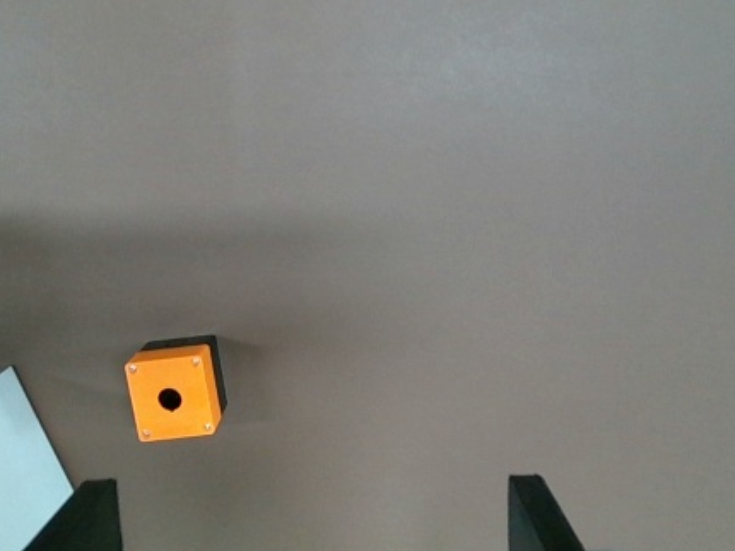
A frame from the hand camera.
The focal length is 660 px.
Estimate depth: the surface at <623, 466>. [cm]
69.3 centimetres
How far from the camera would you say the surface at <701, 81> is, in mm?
605 millimetres
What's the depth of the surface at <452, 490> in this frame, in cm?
69.9 centimetres
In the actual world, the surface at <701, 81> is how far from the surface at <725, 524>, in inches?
18.0 inches
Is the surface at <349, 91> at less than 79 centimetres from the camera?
yes
